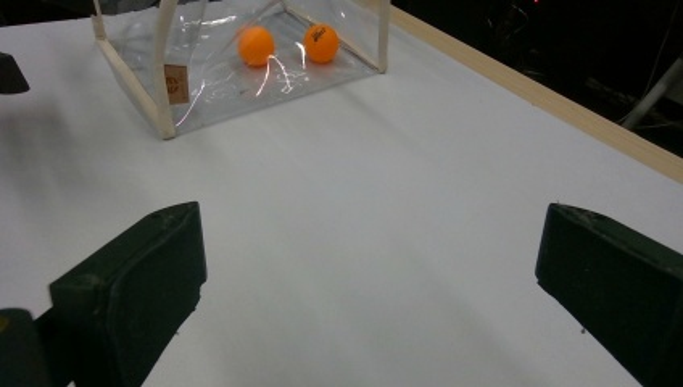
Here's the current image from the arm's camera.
Is the distance from the camera to the small brown square label at [174, 83] greater than the distance to the orange ball at [322, 44]?
No
which one closer to camera, the spot at pixel [266, 68] or the spot at pixel [45, 234]?
The spot at pixel [45, 234]
How far does the camera sit from the spot at pixel [123, 194]?
~24.9 cm
Let me know the depth of the spot at pixel [408, 215].
~26.0 cm
